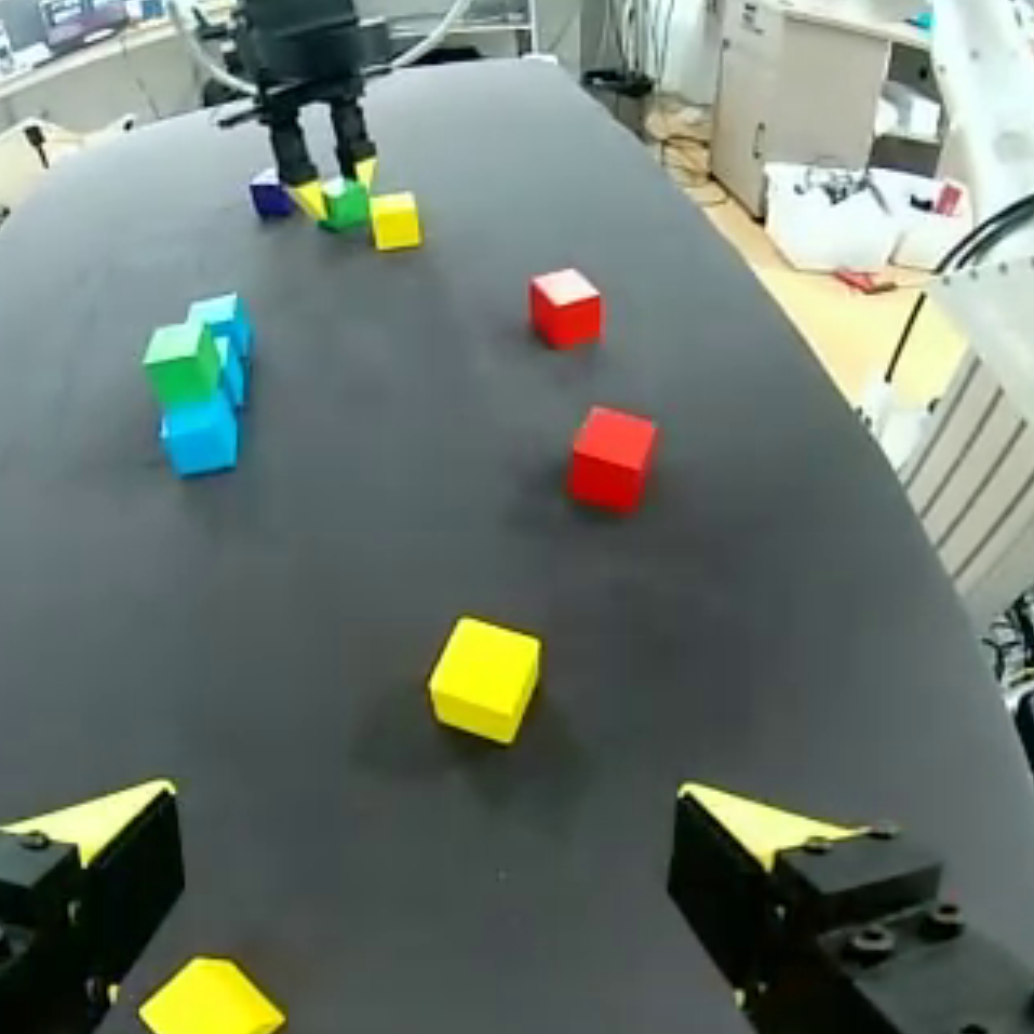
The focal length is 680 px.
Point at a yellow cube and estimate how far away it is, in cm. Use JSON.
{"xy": [481, 685], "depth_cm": 22.7}
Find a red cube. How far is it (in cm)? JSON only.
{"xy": [611, 452], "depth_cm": 28.0}
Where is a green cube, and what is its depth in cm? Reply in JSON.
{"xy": [179, 361], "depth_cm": 30.5}
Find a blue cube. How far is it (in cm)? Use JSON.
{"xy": [202, 435], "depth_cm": 32.1}
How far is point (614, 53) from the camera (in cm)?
221.7
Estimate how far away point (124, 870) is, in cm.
8.3
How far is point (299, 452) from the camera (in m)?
0.341
